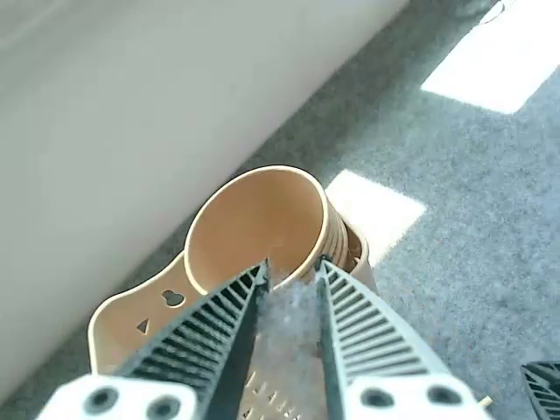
1. Estimate depth: pixel <479, 353>. Reply in plain English.
Maybe 29.2 cm.
2. Depth of pixel <110, 360> from the viewer? Reply in plain English.
Close to 20.7 cm.
3. How far back from pixel <549, 255> is pixel <429, 127> along the optical axis? Reply in plain English.
by 11.2 cm
4. Pixel <3, 408>: less than 30 cm from camera?
no
5. For the log: distance between pixel <110, 360> and pixel <479, 353>? Reply in plain English.
Roughly 25.1 cm.
6. What's the range from the camera to pixel <283, 44>? Reply in plain English.
Roughly 44.6 cm from the viewpoint.
7. Work out how far pixel <482, 98> is from pixel <429, 127>. Reply in plain English.
Estimated: 6.4 cm.
8. Tell me how far it is between pixel <283, 44> and pixel <549, 255>. Reply in plain English.
It comes to 33.3 cm.
